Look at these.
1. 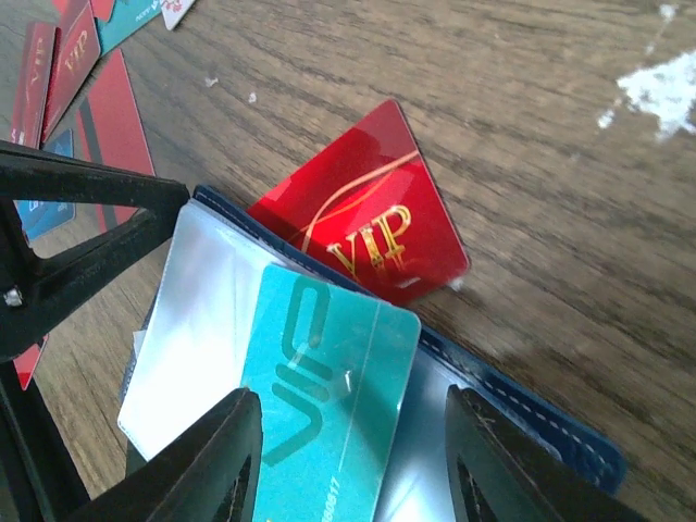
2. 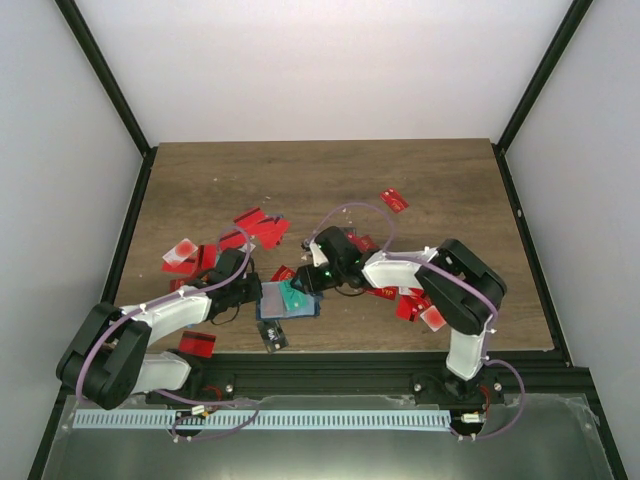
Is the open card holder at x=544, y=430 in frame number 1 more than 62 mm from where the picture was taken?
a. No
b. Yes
b
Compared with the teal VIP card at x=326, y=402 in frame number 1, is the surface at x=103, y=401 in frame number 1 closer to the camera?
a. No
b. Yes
a
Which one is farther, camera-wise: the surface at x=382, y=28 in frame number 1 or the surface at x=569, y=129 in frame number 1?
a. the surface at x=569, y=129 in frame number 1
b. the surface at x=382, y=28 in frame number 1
b
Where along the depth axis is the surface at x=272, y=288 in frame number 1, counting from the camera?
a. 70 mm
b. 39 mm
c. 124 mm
c
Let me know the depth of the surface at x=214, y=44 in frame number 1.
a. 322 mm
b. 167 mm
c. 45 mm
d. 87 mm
b
